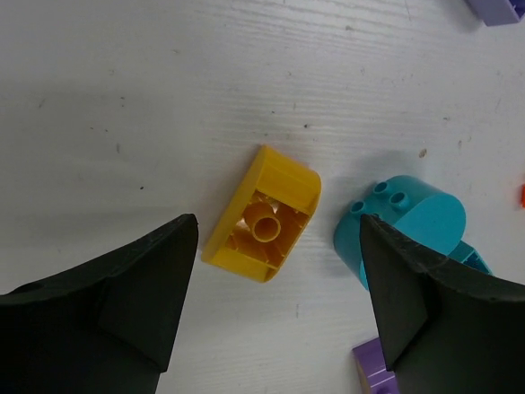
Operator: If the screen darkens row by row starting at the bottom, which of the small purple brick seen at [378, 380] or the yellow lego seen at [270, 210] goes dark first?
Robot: the small purple brick
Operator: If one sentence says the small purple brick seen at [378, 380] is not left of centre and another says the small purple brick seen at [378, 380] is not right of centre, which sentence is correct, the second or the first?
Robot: the first
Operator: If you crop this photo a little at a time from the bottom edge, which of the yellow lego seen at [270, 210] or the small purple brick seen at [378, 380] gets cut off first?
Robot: the small purple brick
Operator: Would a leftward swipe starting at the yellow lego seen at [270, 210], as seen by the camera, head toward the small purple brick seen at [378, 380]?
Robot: no
